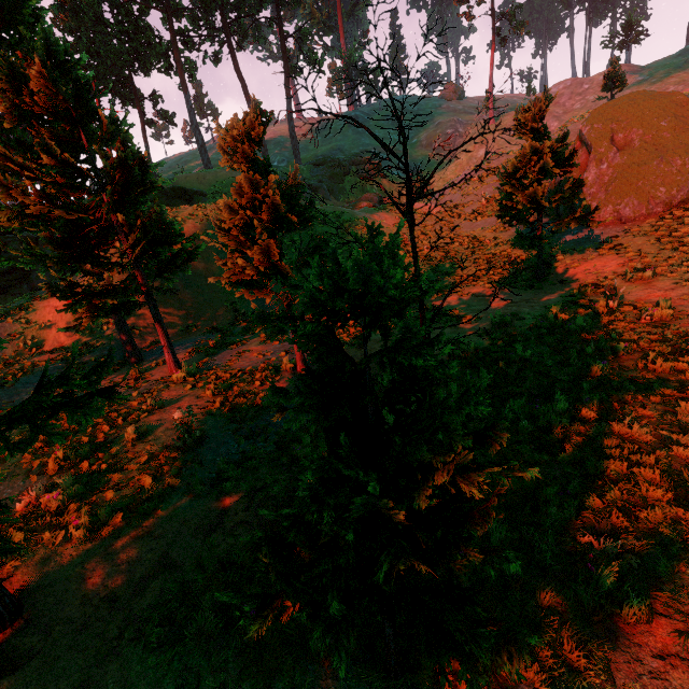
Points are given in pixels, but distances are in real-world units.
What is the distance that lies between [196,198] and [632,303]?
2962 cm

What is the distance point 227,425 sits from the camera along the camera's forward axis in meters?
7.09

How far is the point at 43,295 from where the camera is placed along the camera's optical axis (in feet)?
55.1

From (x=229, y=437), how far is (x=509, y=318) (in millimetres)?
8038

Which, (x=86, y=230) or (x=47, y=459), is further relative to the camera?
(x=86, y=230)

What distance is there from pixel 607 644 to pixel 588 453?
8.29ft

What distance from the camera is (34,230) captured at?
38.9 feet

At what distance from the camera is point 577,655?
297cm

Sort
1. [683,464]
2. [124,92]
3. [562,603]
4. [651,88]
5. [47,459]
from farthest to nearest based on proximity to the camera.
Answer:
[124,92], [651,88], [47,459], [683,464], [562,603]

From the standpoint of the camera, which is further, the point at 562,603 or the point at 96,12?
the point at 96,12

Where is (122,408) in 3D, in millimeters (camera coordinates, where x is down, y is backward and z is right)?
(1643, -8836, -5702)

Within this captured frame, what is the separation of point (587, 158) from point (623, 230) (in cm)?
439

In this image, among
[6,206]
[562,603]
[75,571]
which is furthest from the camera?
[6,206]

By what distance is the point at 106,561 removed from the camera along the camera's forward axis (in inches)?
170

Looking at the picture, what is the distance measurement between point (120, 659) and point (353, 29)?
105451 mm

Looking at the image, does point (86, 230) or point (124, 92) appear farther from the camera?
point (124, 92)

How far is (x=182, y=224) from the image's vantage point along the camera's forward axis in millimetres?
18188

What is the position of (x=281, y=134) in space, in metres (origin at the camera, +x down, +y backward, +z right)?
(-37.08, -60.69, -11.09)

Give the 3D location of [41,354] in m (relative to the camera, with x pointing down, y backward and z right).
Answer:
(0.44, -14.70, -12.93)

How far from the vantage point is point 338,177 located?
120ft

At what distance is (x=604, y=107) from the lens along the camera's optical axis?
15133mm

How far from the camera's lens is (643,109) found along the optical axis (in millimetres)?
14133

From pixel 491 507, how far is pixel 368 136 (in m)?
63.0
